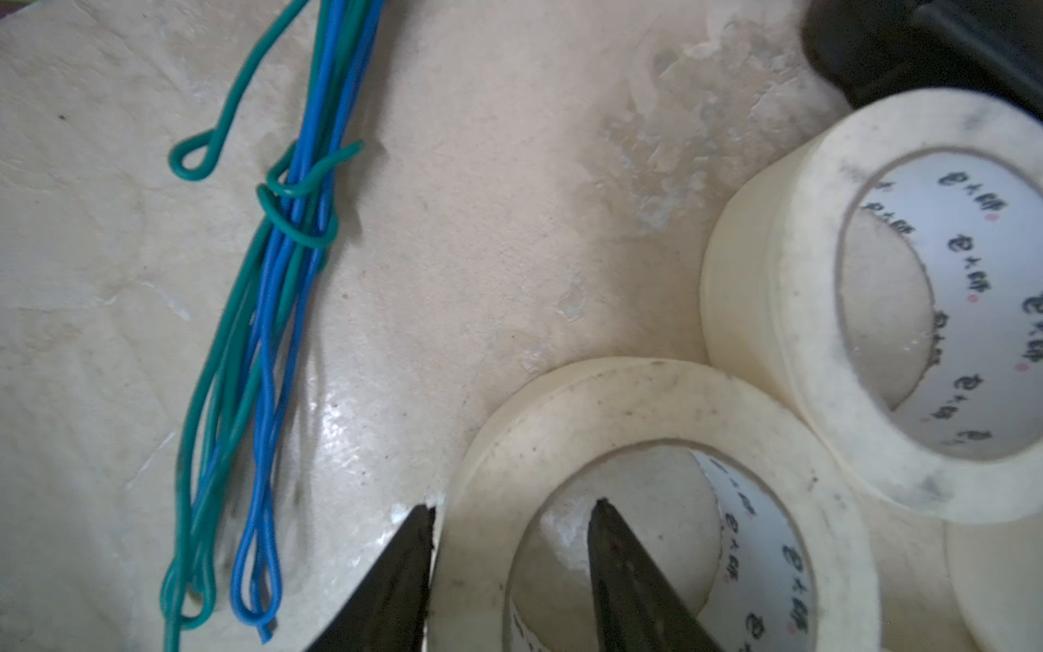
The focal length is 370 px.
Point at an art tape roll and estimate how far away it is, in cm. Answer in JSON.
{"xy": [932, 159], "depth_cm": 10.7}
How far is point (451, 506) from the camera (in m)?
0.088
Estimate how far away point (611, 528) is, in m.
0.084
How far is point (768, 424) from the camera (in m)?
0.095
